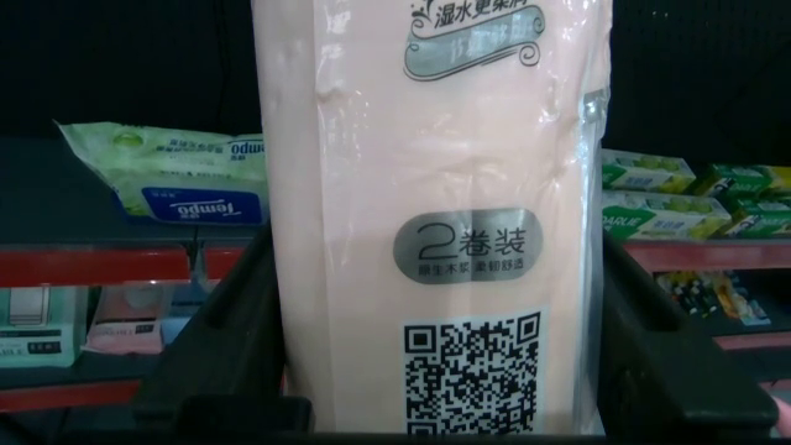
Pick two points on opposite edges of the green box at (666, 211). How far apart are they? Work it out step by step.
Actual size ≈ 5.9 cm
Endpoints: (665, 238), (667, 194)
Size in pixels = √((667 - 665)² + (238 - 194)²) = 44 px
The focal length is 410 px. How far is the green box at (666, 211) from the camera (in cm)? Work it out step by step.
Depth = focal length × actual size / size in pixels = 410 × 5.9 / 44 = 55.0 cm
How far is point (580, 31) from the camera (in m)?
0.07
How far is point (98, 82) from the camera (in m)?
0.52
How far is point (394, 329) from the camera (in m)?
0.08
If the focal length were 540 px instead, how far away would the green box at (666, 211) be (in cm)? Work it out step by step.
Depth = focal length × actual size / size in pixels = 540 × 5.9 / 44 = 72.4 cm
